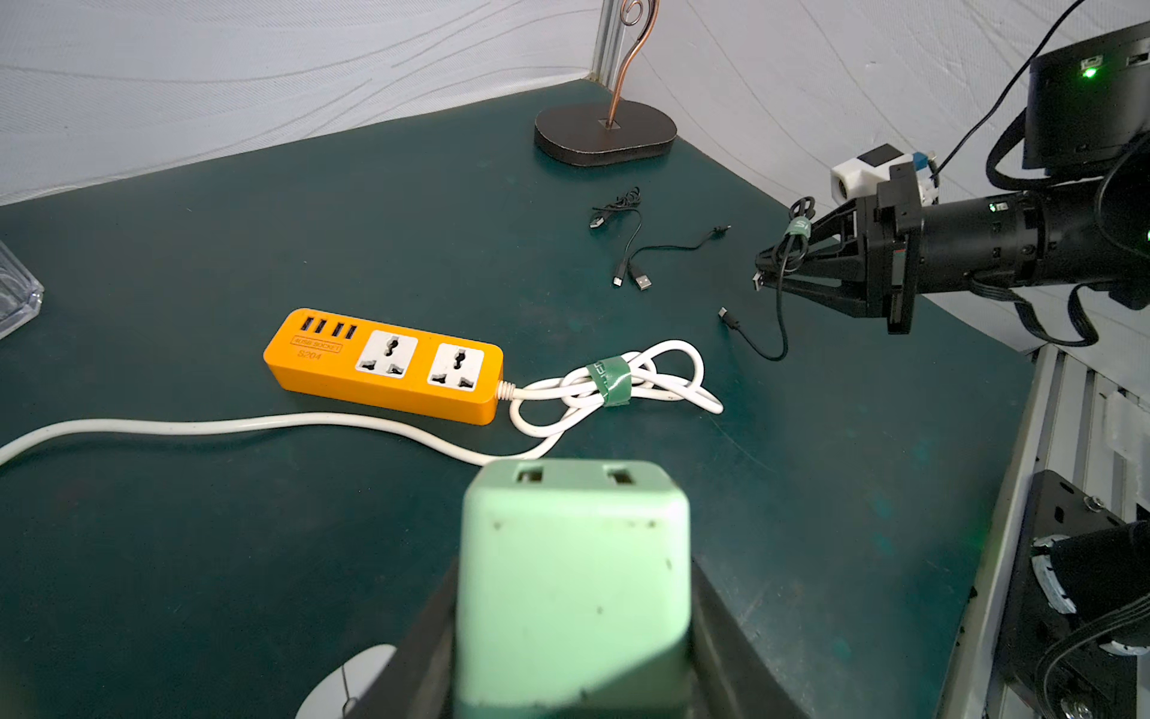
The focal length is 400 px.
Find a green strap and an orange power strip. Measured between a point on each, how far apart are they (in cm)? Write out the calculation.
Green strap: at (608, 370), depth: about 30.8 cm
Orange power strip: at (329, 355), depth: about 27.3 cm
Difference in the image plane: about 19.3 cm
Depth difference = 30.8 - 27.3 = 3.5 cm
Total distance = sqrt(difference in the image plane^2 + depth difference^2) = sqrt(19.3^2 + 3.5^2) = 19.6 cm
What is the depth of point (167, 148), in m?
0.381
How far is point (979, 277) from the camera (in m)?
0.247
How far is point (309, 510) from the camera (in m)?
0.249
